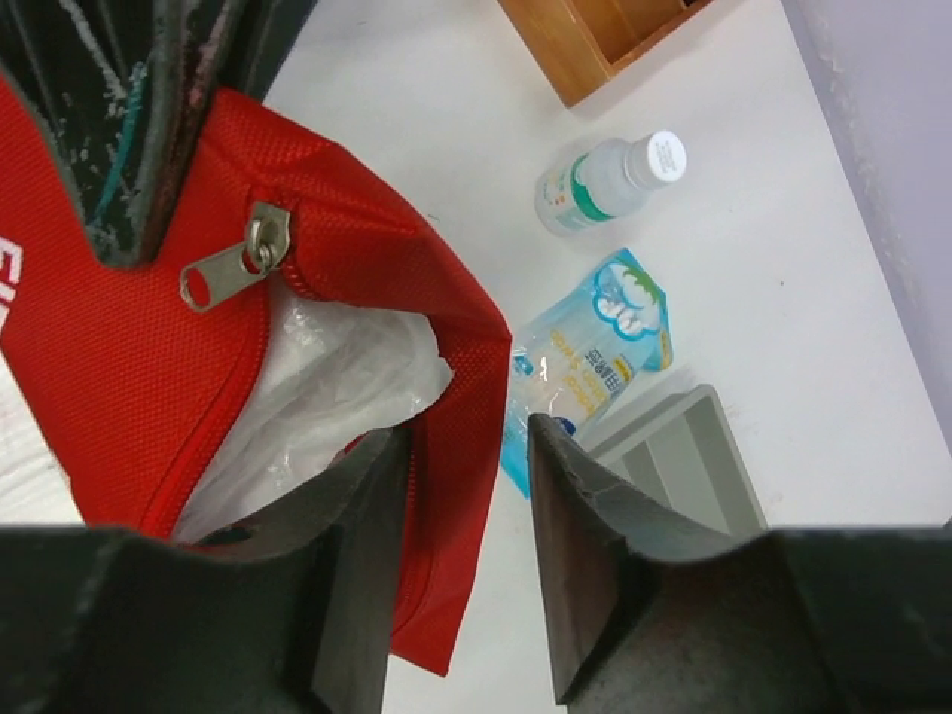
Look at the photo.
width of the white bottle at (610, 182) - 4.2 centimeters.
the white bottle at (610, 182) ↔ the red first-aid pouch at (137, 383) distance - 28.2 centimeters.
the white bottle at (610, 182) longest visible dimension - 10.2 centimeters.
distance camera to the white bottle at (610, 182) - 33.1 centimeters.
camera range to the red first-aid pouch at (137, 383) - 11.1 centimeters.
